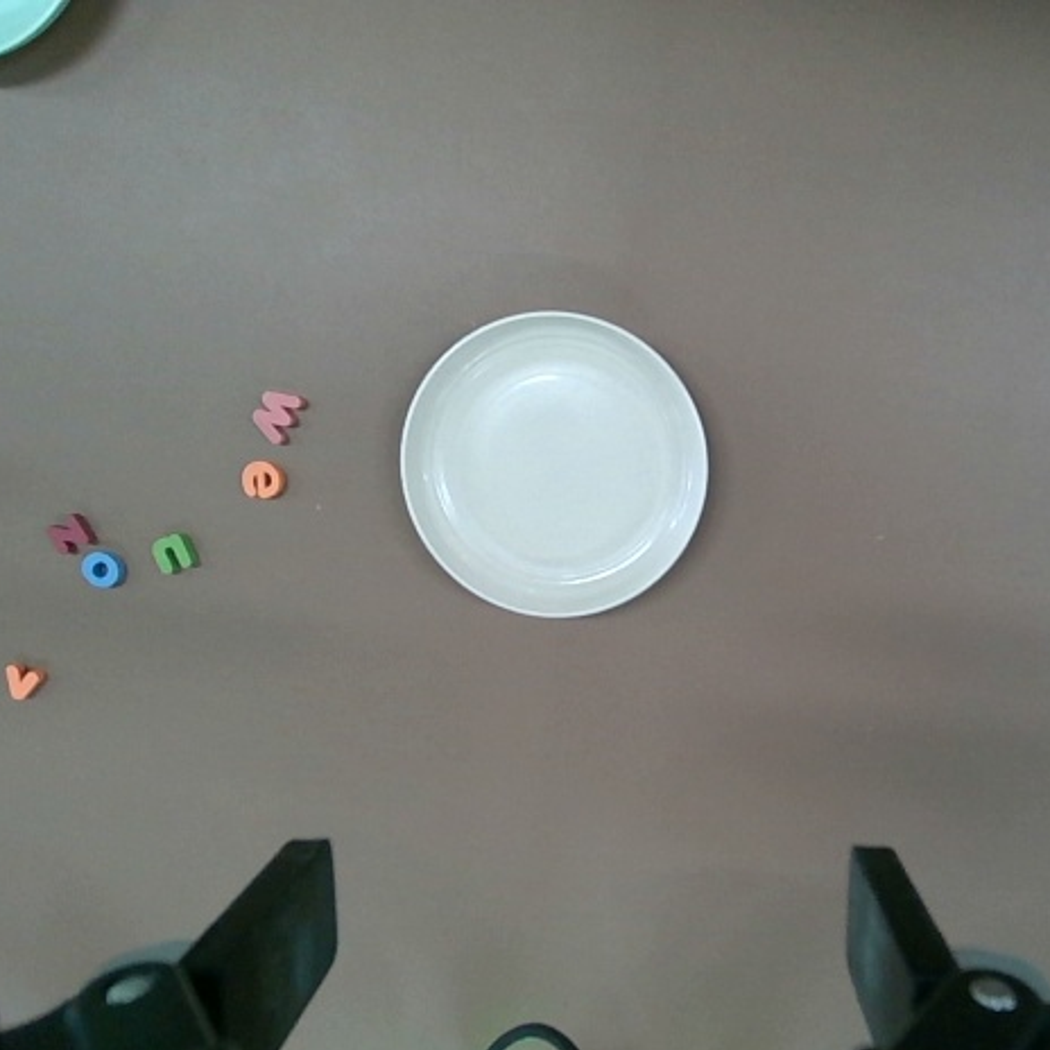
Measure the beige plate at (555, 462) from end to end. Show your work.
Physical size ≈ 20.1 cm
Opposite edges: (401, 466), (709, 466)
Size in pixels = 709 - 401 = 308 px
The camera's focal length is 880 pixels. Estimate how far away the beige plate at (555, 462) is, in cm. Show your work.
Distance = focal length · physical size / size in pixels = 880 · 20.1 / 308 = 57.4 cm
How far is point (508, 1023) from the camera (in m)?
0.68
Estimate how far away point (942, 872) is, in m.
0.65
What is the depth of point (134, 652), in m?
0.62
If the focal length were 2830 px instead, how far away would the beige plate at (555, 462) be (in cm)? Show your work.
Distance = focal length · physical size / size in pixels = 2830 · 20.1 / 308 = 184.7 cm
